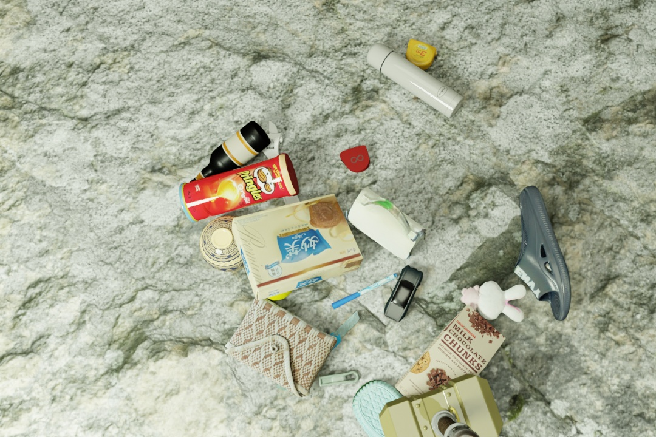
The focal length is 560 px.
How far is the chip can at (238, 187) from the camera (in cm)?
109.1
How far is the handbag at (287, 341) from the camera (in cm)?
104.4
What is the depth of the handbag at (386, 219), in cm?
104.4
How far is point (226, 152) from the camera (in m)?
1.09
